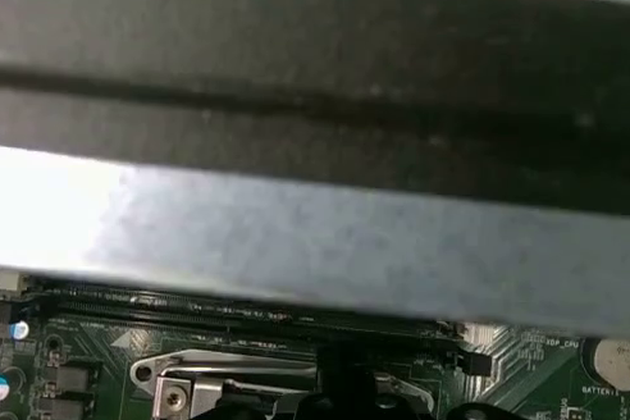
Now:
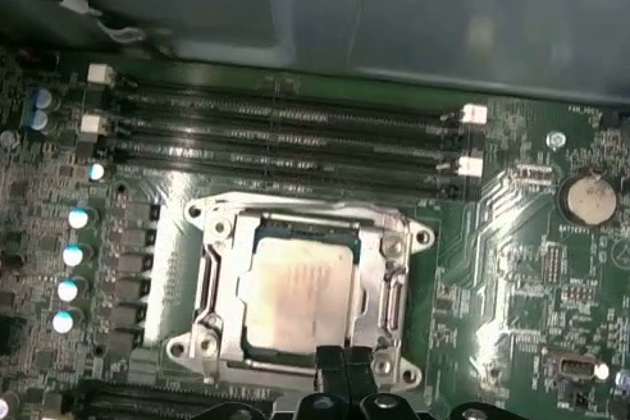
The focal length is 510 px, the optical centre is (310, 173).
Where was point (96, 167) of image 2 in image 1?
[20, 325]
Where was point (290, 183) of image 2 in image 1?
[258, 341]
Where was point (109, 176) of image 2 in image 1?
[38, 328]
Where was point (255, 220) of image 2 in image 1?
[216, 389]
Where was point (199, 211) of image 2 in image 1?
[148, 372]
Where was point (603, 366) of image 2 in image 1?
out of view
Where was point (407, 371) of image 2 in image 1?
out of view
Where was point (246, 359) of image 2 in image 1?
out of view
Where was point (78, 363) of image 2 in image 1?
out of view
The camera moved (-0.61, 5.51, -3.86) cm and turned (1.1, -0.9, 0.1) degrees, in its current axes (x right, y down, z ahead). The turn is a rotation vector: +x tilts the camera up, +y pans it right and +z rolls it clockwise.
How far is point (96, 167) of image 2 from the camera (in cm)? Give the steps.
Match in image 1: (20, 325)
Lens distortion: small
Corrected for the turn = (20, 325) rotated by (-1.1, 0.9, -0.1) degrees = (29, 335)
Disparity in y = 335 - 167 = 168 px
Pixels from centre = 335 - 173 = 162 px
Depth = (focal length · move down - pixels from centre · move ahead) / disparity = (510 · 5.51 - 162 · (-3.86)) / 168 = (2810.1 - (-625.32)) / 168 = 3435.42 / 168 = 20.4 cm
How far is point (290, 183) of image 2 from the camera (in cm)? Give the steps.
Match in image 1: (258, 341)
Lens distortion: small
Corrected for the turn = (258, 341) rotated by (-1.1, 0.9, -0.1) degrees = (266, 352)
Disparity in y = 352 - 183 = 169 px
Pixels from centre = 352 - 173 = 179 px
Depth = (focal length · move down - pixels from centre · move ahead) / disparity = (510 · 5.51 - 179 · (-3.86)) / 169 = (2810.1 - (-690.94)) / 169 = 3501.04 / 169 = 20.7 cm
